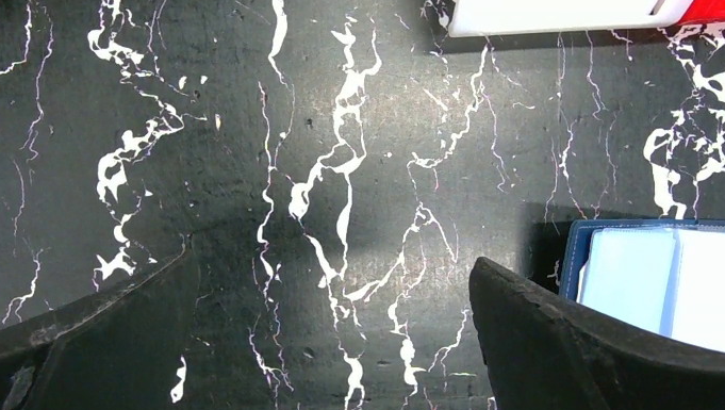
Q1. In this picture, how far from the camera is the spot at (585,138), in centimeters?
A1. 27.9 centimeters

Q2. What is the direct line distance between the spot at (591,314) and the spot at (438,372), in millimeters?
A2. 198 millimeters

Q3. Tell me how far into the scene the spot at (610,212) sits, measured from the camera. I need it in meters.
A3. 0.284 meters

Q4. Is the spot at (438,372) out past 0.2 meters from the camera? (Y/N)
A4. Y

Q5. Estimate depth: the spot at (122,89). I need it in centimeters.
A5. 24.7 centimeters

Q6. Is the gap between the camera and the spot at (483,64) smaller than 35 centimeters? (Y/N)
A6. Y

